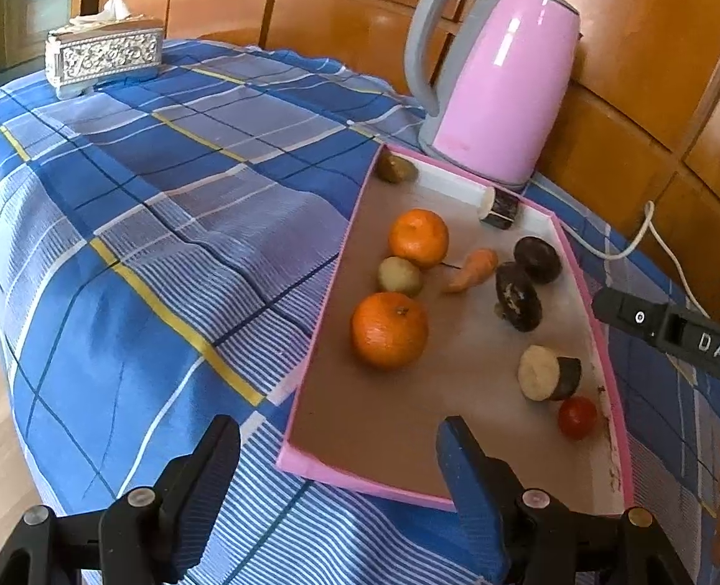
Q1. how much further is the silver tissue box at (104, 55) than the pink-rimmed tray at (303, 465) from the cam
A rough figure will do.
A1. Roughly 227 millimetres.

Q2. I'm trying to figure out if the point at (506, 522) or the point at (396, 449) is closer to the camera. Which?
A2. That would be the point at (506, 522).

Q3. Can you tell how far the point at (294, 134) is from the camera? A rough figure will do.
A3. The depth is 381 millimetres.

Q4. Which is farther away in this picture, the point at (322, 547) or the point at (221, 52)?
A4. the point at (221, 52)

Q5. Am I right that the point at (229, 514) is closer to the camera than the point at (80, 472), or not? (Y/N)
A5. Y.

